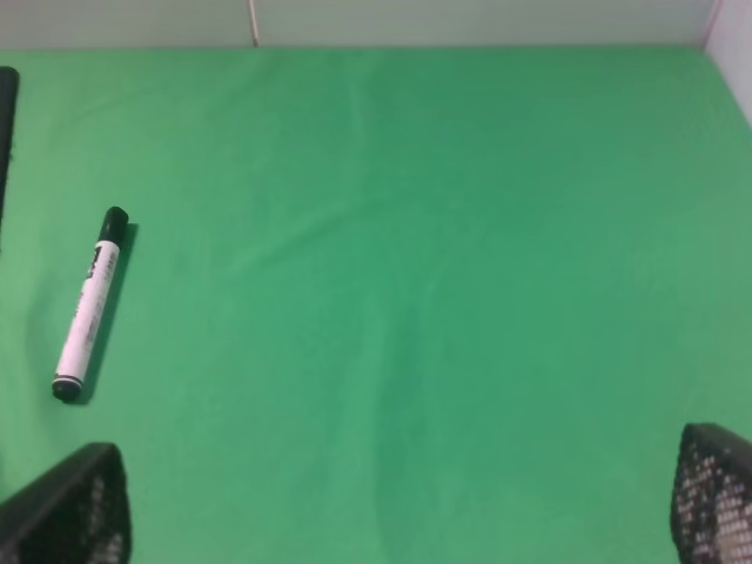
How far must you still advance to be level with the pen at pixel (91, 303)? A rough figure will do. Around 302 mm.
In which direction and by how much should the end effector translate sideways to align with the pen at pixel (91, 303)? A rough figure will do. 177 mm to the left.
